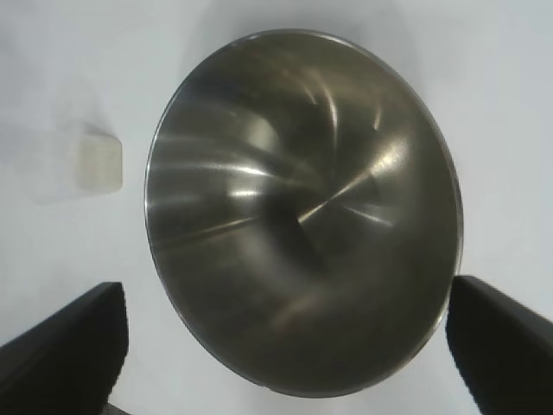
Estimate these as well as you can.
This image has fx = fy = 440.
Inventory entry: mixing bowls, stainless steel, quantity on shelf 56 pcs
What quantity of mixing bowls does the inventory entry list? The entry lists 56 pcs of mixing bowls.
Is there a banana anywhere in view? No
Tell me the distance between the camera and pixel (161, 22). 16.3 inches.
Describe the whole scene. A large, shiny metal bowl sits on a pale surface and fills much of the view. To its left is a small, clear object with a cream-coloured end, and dark gripper fingers show at the lower left and right edges.
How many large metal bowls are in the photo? One
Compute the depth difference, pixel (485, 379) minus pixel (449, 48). -7.9 inches.
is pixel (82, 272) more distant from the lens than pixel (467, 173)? Yes.
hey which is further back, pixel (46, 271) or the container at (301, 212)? Pixel (46, 271).
